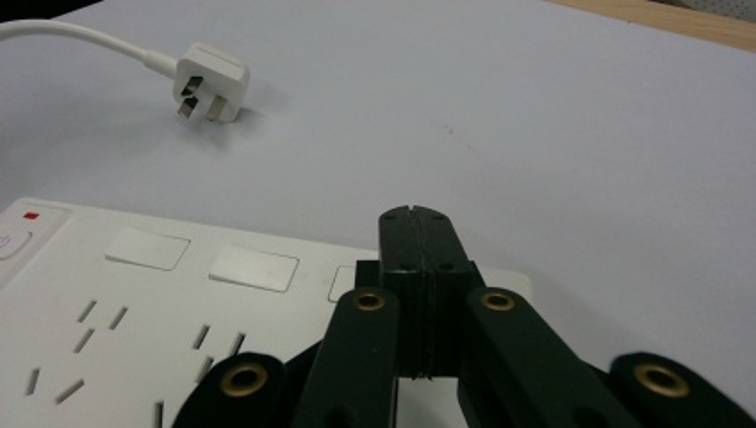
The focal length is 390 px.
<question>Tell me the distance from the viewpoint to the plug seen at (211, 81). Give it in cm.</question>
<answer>20.9 centimetres.</answer>
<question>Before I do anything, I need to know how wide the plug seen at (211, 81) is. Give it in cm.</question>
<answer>3.7 centimetres.</answer>
